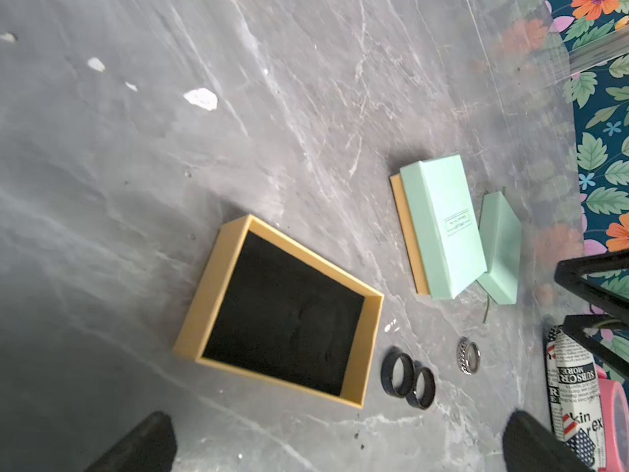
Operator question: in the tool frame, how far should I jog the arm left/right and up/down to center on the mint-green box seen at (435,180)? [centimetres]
5.3 right, 2.3 up
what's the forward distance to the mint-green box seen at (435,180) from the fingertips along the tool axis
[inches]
5.3
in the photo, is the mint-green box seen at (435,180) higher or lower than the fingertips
higher
